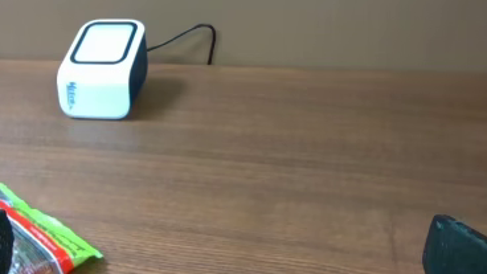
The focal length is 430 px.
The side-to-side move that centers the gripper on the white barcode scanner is 0.135 m to the left.
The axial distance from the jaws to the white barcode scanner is 0.383 m.
